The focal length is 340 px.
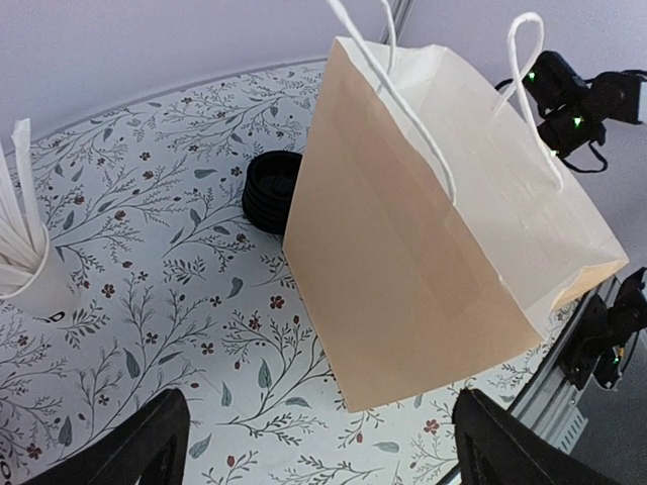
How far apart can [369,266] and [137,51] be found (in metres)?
0.528

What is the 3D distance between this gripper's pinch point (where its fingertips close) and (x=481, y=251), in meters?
0.085

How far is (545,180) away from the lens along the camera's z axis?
194mm

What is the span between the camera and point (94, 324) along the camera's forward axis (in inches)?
12.44

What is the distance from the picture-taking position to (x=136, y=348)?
0.317 metres

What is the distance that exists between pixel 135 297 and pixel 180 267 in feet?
0.209

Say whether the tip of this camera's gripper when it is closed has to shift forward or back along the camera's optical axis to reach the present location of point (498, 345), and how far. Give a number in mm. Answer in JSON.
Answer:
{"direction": "forward", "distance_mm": 35}

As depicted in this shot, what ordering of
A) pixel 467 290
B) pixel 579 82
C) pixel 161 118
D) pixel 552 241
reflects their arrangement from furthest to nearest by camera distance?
1. pixel 161 118
2. pixel 579 82
3. pixel 552 241
4. pixel 467 290

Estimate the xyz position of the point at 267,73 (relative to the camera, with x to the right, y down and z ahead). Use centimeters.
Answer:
(-10.5, -32.4, 62.2)

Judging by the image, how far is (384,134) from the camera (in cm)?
17.2

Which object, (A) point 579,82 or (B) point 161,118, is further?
(B) point 161,118

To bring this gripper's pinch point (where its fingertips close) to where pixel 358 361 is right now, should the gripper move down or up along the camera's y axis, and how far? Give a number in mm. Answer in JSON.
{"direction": "down", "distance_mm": 53}

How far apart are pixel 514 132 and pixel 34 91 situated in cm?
63.6

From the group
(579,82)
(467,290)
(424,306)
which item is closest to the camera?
(467,290)

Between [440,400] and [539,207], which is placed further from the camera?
[440,400]

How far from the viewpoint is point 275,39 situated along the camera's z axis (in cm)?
61.3

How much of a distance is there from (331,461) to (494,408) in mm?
288

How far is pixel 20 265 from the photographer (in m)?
0.237

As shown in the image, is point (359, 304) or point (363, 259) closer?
point (363, 259)

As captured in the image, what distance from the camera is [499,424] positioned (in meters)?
0.068

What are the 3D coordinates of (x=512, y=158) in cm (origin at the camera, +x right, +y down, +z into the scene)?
(13.4, -5.6, 21.3)

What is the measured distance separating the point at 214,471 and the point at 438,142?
0.361 metres

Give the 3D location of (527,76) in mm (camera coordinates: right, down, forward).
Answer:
(269, -211, 361)

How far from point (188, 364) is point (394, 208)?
26.9cm

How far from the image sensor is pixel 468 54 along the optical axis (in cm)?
63.5

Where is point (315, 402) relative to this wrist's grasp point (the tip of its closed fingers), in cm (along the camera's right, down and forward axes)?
(-0.5, 11.9, 23.6)

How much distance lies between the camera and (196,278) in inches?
14.74
